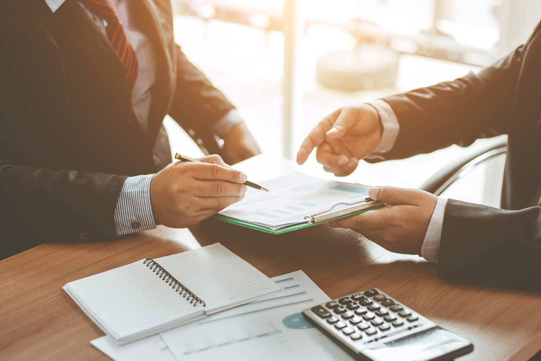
I need the actual distance from the document with charts located at <296, 203> to the green clipboard located at <300, 225>, not the on-screen one. Answer in a sentence.
Going straight from the document with charts located at <296, 203> to the green clipboard located at <300, 225> covers 11.3 centimetres.
I need the actual distance from pixel <102, 145> to the spiral notebook located at <168, 292>, not the on-screen one. Answer in a sentence.
Going straight from pixel <102, 145> to the spiral notebook located at <168, 292> covers 53.0 centimetres.
I need the actual distance from pixel <515, 265> to pixel <537, 83>, not the on-screen one. Answer in a sentence.
Going straight from pixel <515, 265> to pixel <537, 83> covers 52.9 centimetres.
What's the z-distance of the spiral notebook from the camera? Answer in a sentence.
The spiral notebook lies at roughly 105.6 centimetres from the camera.
